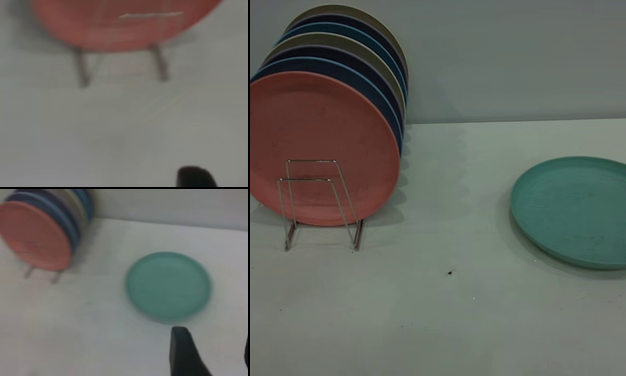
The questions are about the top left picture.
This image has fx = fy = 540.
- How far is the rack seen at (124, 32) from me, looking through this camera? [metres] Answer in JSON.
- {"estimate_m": 0.525}
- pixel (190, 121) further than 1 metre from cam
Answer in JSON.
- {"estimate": false}
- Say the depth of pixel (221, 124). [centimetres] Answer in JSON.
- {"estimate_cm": 53.1}
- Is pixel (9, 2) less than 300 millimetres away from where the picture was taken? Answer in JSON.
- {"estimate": false}
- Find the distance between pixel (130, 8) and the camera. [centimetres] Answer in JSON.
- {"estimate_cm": 50.2}
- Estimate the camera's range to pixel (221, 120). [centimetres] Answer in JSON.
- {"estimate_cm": 53.3}
